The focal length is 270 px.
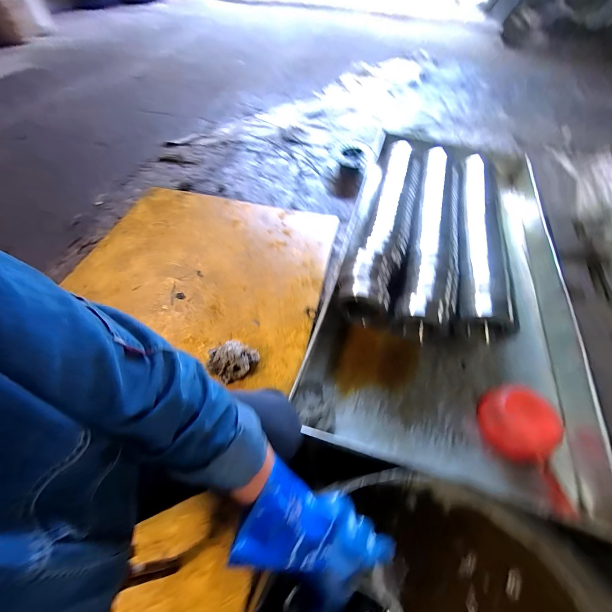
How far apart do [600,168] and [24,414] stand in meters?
2.07

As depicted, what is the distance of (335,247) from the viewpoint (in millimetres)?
1140

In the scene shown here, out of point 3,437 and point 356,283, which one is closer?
point 3,437

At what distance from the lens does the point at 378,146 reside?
1214 mm

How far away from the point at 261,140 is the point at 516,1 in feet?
6.28

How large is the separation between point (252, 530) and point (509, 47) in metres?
2.97

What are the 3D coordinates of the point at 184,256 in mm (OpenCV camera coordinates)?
(-477, -194, 1066)

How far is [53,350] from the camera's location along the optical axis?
0.18 m

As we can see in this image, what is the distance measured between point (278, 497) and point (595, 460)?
84.9cm

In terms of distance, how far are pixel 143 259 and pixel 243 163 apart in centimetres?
72.9

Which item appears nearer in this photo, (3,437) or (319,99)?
(3,437)

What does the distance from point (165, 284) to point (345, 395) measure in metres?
0.76

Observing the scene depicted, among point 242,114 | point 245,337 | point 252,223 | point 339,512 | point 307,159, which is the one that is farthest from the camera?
point 242,114

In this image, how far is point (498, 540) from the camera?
0.45 metres

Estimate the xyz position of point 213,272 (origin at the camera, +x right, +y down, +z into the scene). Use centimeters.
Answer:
(-35.9, -13.1, 105.8)

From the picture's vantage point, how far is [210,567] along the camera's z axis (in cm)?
61.8

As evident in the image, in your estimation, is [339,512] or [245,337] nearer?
[339,512]

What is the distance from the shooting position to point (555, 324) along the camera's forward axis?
2.572 ft

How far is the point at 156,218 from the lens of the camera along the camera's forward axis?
1.16 meters

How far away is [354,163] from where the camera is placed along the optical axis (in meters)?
1.28

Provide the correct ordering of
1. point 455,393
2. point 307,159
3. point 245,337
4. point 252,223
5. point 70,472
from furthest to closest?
point 307,159, point 252,223, point 245,337, point 455,393, point 70,472

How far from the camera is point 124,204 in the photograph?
4.158ft

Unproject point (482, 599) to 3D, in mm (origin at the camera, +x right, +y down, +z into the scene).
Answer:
(269, 448, 416)
